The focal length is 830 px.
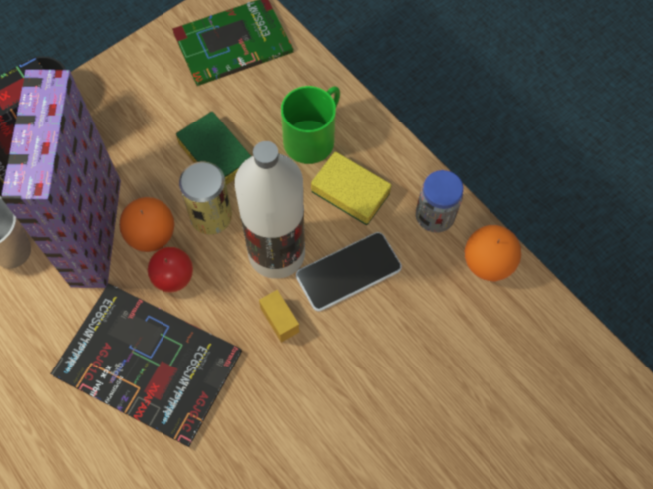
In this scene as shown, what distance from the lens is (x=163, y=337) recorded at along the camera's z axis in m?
1.210

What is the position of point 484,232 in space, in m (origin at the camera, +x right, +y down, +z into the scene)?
(0.232, -0.018, 1.222)

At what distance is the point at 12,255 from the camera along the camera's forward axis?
4.009ft

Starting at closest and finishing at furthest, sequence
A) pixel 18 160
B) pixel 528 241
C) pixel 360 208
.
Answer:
pixel 18 160, pixel 360 208, pixel 528 241

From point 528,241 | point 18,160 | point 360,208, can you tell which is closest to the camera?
point 18,160

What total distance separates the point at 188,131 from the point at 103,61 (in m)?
0.230

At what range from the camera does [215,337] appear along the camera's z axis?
1211mm

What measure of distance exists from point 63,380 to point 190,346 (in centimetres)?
18.6

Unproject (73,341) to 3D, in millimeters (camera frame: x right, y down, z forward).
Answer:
(-369, 141, 1206)

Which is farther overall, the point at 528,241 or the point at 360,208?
the point at 528,241

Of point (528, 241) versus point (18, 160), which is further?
point (528, 241)

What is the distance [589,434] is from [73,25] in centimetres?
171.4

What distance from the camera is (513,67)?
7.164 feet

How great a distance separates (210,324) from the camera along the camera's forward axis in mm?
1235

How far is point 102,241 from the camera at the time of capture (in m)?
1.222

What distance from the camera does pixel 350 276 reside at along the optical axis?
125.9 cm

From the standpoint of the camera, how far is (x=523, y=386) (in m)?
1.203

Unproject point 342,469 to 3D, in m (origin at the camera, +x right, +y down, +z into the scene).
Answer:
(0.022, 0.313, 1.153)

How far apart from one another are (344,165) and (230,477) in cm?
50.2

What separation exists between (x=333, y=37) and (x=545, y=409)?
4.358 ft

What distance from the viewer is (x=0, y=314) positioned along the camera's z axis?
123.7cm

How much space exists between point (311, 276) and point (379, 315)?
0.387 feet
